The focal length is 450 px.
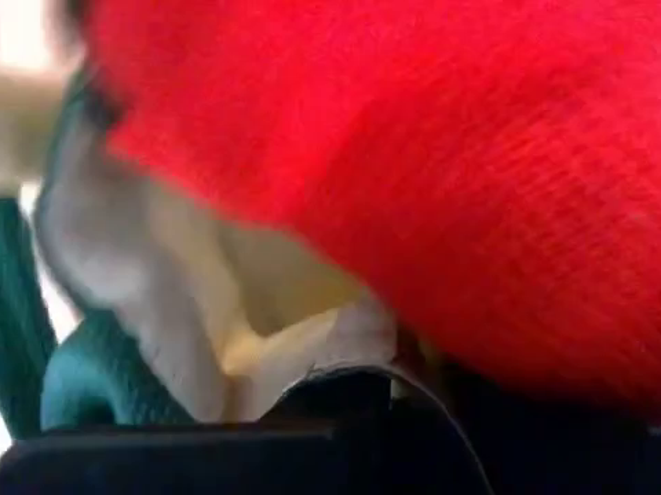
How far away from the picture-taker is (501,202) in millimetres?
60

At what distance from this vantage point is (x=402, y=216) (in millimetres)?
67

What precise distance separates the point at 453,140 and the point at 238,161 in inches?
1.59

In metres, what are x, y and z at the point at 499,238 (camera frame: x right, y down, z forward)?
(0.024, -0.001, 0.061)

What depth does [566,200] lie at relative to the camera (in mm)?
58

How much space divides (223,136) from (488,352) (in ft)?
0.198

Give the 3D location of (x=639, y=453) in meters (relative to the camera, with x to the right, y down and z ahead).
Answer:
(0.026, 0.017, 0.034)

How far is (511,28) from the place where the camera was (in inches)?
2.42

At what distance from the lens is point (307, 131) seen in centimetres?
7.4

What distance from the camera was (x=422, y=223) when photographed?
6.6 cm

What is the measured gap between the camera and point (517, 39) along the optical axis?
0.200 feet

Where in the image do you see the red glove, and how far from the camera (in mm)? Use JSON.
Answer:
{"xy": [482, 179], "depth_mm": 61}

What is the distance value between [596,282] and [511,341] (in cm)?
1.5

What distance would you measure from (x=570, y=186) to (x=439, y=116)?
0.021m

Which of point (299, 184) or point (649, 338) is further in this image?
point (299, 184)

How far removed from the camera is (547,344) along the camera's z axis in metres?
0.061
